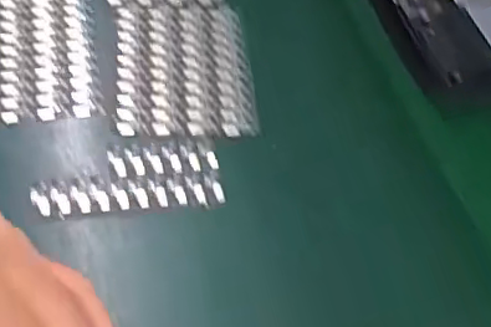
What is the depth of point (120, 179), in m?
0.382
